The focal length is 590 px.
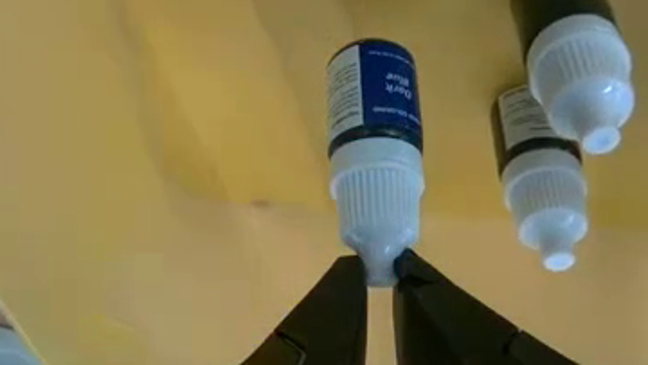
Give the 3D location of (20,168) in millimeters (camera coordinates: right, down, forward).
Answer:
(-65, -3, 127)

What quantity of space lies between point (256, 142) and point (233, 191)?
0.077ft

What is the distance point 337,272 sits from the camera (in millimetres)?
99

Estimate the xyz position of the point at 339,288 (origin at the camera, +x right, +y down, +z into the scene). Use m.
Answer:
(0.002, 0.016, 0.091)

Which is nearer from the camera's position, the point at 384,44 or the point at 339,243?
the point at 384,44

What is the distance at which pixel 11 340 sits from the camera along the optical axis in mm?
267

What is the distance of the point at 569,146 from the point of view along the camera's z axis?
129 mm

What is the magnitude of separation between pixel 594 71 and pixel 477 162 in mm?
69

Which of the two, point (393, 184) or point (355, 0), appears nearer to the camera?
point (393, 184)

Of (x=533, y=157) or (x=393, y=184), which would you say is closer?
(x=393, y=184)

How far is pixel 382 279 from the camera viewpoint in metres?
0.102

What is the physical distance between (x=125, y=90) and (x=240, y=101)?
0.032 metres

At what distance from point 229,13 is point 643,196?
5.04 inches

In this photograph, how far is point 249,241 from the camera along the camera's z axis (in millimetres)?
203

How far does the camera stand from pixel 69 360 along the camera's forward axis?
137 millimetres

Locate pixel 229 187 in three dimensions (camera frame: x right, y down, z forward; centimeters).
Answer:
(-3.0, 0.2, 18.6)

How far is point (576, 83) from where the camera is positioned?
101 millimetres

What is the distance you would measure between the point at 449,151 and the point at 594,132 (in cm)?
6.7

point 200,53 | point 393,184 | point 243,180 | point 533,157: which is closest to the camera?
point 393,184

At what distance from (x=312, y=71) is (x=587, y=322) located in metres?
0.146

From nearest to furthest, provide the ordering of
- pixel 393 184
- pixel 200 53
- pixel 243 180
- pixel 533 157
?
pixel 393 184
pixel 533 157
pixel 200 53
pixel 243 180

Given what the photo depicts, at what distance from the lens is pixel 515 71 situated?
0.145 m

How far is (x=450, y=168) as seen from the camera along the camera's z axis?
6.68 inches
